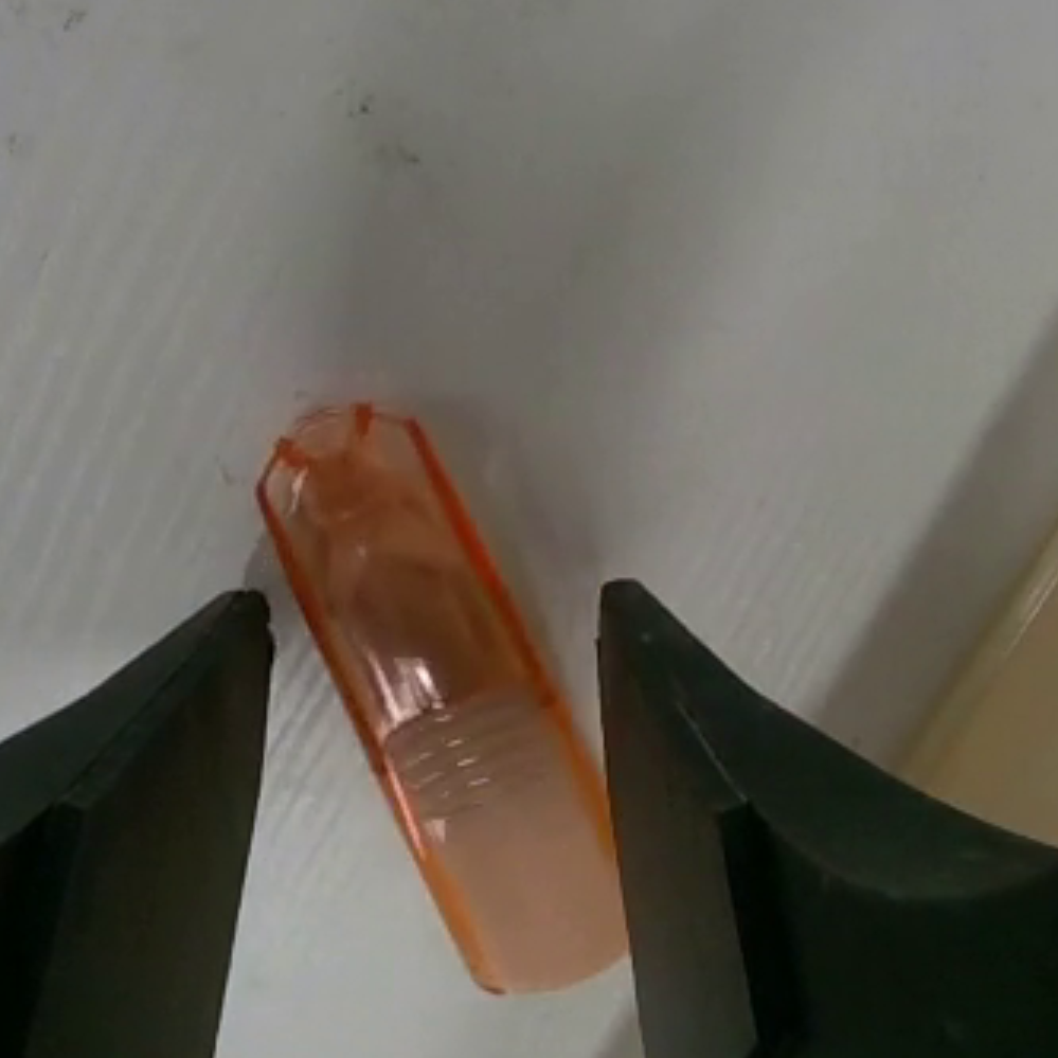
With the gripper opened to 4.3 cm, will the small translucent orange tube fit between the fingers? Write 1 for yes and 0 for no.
1
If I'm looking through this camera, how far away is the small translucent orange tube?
14.8 cm
